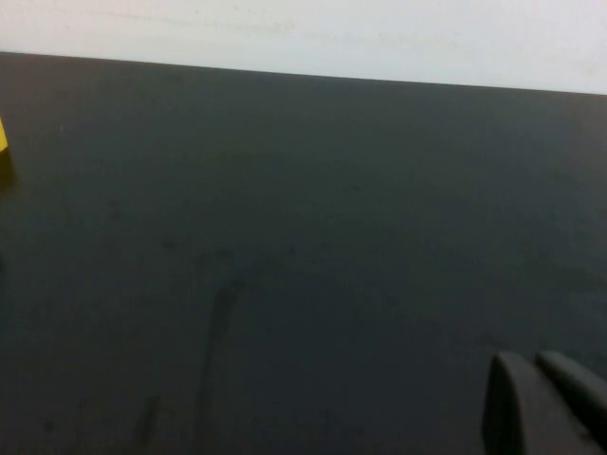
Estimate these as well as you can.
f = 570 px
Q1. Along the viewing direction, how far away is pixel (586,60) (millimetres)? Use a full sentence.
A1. From where the picture was taken, pixel (586,60) is about 523 mm away.

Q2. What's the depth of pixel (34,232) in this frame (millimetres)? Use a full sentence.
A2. The estimated depth of pixel (34,232) from the camera is 301 mm.

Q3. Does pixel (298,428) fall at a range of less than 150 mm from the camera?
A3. No.

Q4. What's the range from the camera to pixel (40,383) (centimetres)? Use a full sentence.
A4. The distance from the camera to pixel (40,383) is 23.8 cm.

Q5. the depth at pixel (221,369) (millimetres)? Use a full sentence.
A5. The estimated depth of pixel (221,369) from the camera is 258 mm.

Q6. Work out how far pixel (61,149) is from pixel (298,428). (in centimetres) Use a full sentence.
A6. The 3D distance between pixel (61,149) and pixel (298,428) comes to 23.3 cm.

